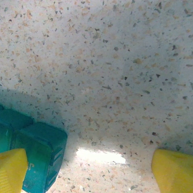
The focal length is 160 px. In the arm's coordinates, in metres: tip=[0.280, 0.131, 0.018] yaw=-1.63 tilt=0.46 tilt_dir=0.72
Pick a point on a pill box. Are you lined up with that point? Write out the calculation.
Pill box: at (19, 136)
Going straight down, the gripper lands at: (95, 148)
Offset right in the picture ≈ -0.042 m
Offset up in the picture ≈ 0.012 m
Picture right, in the arm's axes = (cos(yaw), sin(yaw)) = (cos(-1.63), sin(-1.63)) = (-0.059, -0.998)
Picture up, in the arm's axes = (-sin(yaw), cos(yaw)) = (0.998, -0.059)
Move = offset right × picture right + offset up × picture up = -0.042 × (-0.059, -0.998) + 0.012 × (0.998, -0.059) = (0.014, 0.041) m
New position = tip + move = (0.280, 0.131) + (0.014, 0.041) = (0.294, 0.172) m
Distance to move = √(0.014² + 0.041²) = 0.043 m
Lined up (within 0.02 m)? 0.043 ≥ 0.02, so no
